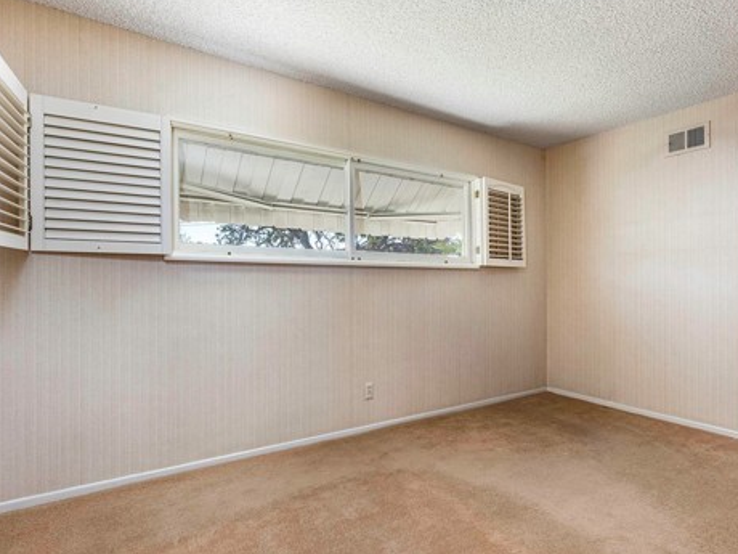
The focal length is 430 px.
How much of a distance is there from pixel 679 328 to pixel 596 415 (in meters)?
0.96

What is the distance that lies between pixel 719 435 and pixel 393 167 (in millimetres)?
3111

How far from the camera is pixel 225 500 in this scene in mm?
2190

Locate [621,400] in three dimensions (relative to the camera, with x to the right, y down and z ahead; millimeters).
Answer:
(2252, 1104, 3842)

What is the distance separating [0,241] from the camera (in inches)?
70.6

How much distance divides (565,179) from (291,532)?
13.0ft

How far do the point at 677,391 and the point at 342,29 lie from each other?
3.62m

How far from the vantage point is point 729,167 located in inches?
126

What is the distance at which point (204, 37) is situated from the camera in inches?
97.8

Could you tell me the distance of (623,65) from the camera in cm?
277

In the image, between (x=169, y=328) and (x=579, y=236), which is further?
(x=579, y=236)

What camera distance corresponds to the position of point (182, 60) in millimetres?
2584

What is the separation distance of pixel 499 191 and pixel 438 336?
1506 mm

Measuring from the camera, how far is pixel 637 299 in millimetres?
3758

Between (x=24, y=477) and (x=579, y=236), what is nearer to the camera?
(x=24, y=477)

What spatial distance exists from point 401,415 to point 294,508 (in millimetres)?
1453

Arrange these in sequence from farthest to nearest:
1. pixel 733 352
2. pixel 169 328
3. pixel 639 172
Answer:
pixel 639 172, pixel 733 352, pixel 169 328

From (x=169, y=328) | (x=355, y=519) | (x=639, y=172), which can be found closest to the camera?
(x=355, y=519)

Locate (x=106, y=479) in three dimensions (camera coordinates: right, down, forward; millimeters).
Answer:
(-1408, 1085, 2303)

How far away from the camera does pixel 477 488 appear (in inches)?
91.2

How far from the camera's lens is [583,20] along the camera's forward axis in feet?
7.55

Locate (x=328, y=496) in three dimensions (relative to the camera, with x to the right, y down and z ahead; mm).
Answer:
(-213, 1141, 2227)

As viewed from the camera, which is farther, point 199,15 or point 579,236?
point 579,236
